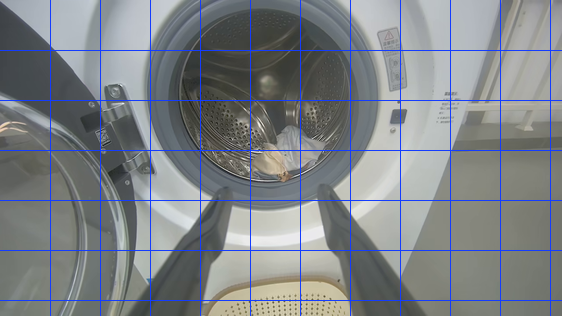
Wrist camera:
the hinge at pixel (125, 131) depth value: 28.3 cm
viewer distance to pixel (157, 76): 26.8 cm
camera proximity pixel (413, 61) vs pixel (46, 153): pixel (46, 153)
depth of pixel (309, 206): 38.5 cm
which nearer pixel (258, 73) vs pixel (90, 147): pixel (90, 147)
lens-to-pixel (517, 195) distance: 80.4 cm
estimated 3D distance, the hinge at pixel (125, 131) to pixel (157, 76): 8.8 cm
